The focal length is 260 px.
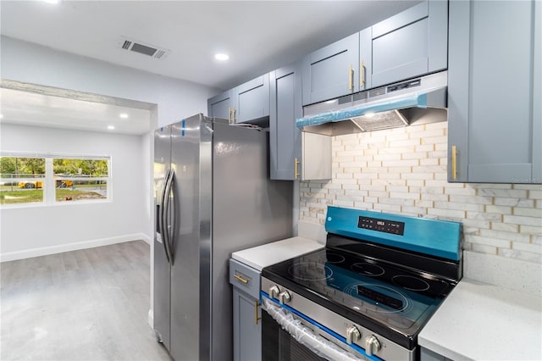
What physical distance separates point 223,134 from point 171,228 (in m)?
0.87

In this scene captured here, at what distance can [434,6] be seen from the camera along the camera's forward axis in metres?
1.20

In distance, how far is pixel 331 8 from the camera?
1521 millimetres

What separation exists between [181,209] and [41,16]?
1476mm

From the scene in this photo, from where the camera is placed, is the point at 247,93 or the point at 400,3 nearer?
the point at 400,3

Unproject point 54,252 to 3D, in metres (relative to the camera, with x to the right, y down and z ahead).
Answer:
(-4.18, 1.38, 4.96)

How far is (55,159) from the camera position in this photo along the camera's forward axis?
502 centimetres

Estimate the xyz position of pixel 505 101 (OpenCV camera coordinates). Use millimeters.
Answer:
(928, -314, 1020)

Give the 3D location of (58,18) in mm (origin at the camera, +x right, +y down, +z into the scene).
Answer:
(-1323, -1012, 1604)

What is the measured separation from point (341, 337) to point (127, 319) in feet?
8.50

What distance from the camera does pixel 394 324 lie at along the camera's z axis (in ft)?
3.17

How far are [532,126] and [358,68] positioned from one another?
830 millimetres

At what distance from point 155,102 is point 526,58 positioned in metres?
2.60

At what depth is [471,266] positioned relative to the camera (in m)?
1.37

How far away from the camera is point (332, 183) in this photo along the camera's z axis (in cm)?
205

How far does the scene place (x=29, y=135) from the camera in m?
4.69

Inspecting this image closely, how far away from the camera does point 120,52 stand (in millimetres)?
2039

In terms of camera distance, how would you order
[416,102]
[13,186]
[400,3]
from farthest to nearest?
1. [13,186]
2. [400,3]
3. [416,102]

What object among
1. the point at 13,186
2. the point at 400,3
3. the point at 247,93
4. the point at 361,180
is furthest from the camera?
the point at 13,186

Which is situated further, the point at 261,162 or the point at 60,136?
the point at 60,136

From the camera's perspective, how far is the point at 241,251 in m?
1.87

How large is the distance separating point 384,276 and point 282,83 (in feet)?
4.83
